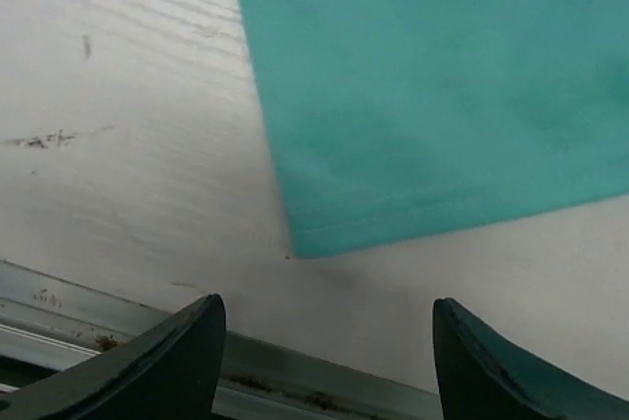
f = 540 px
How far am I from the teal cloth at <468, 68>, measured at the fingertips? Tell me briefly. I'd put it at 8.3cm.
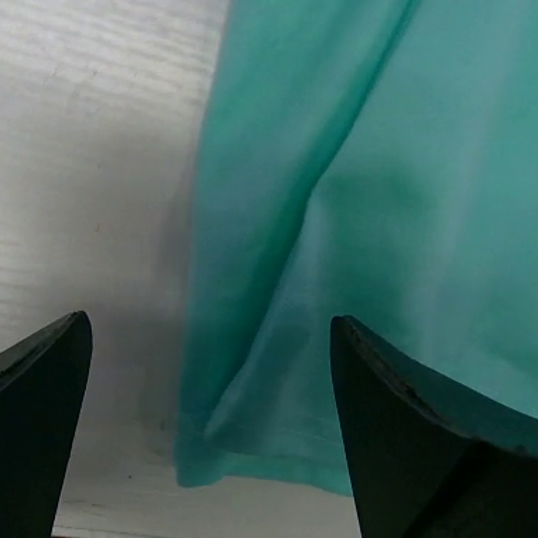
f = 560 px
How far am I from the teal cloth at <441, 154>, measured at the fingertips? Tell me briefly. I'd put it at 8.6cm.
